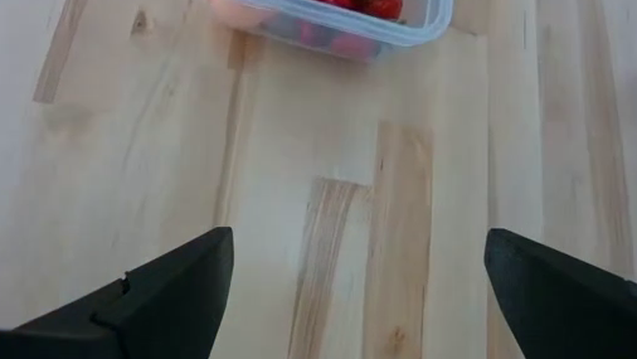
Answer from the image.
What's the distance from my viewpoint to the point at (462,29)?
0.322 m
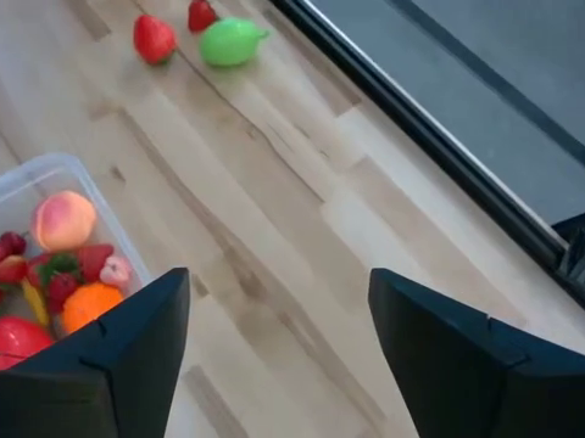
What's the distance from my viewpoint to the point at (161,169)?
0.394 m
